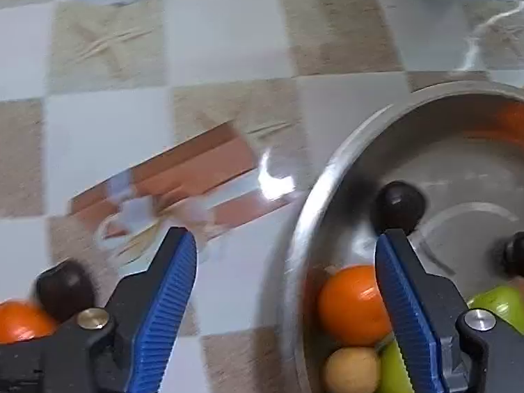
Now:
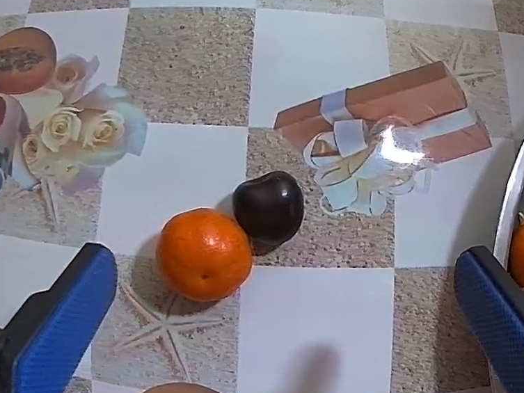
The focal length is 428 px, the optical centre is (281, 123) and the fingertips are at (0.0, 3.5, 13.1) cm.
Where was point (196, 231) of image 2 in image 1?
[3, 323]
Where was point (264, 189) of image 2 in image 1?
[53, 280]
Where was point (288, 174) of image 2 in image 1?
[79, 261]
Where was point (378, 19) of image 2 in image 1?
[162, 88]
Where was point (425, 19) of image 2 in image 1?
[213, 79]
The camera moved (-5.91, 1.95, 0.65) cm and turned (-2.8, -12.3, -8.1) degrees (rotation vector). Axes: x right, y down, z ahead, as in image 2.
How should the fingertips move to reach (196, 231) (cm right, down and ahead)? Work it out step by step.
Match in image 1: (3, 323)
Lens distortion: too large to triangulate
Depth ≈ 14.6 cm
Right of the camera ≈ -3.0 cm
Down from the camera ≈ 3.8 cm
Offset = (right, down, depth) - fingertips = (-3.0, 3.8, 14.6) - (0.0, 3.5, 13.1) = (-3.0, 0.3, 1.5) cm
Would closing now pinch that exact spot? maybe
